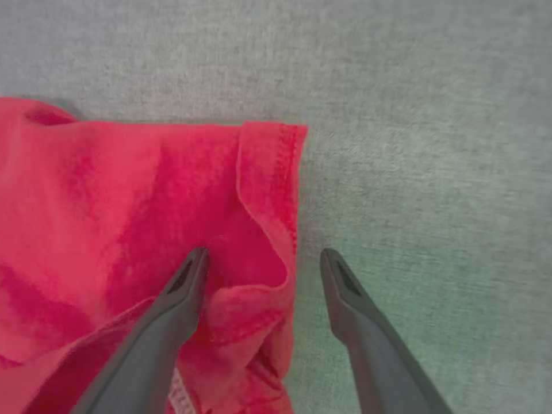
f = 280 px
> The point at 351,398 and the point at 487,111: which is further from the camera?
The point at 351,398
> What depth does the camera see the point at 402,260 at?
4 in
> please estimate depth for the point at 487,371
4 in
